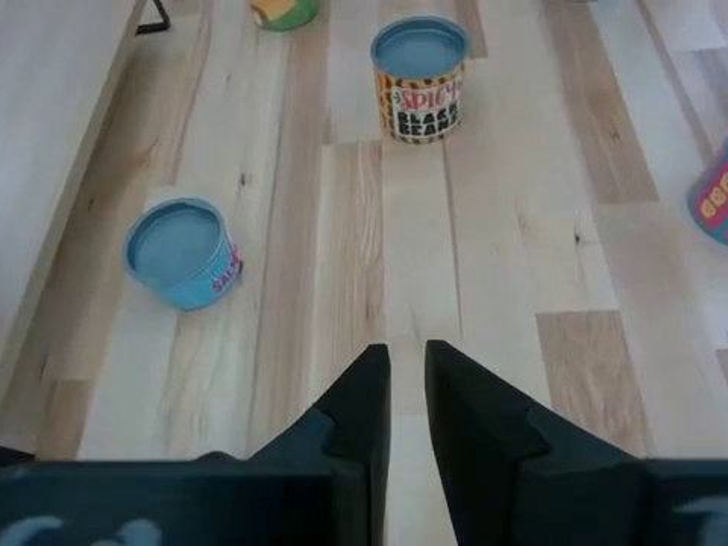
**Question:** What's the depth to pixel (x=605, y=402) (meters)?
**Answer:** 0.260 meters.

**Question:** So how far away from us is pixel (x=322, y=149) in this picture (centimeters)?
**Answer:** 37.2 centimeters.

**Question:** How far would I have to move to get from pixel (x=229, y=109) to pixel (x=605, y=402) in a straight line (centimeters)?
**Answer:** 34.6 centimeters.

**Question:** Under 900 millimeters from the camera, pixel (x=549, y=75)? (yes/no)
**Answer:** Yes.

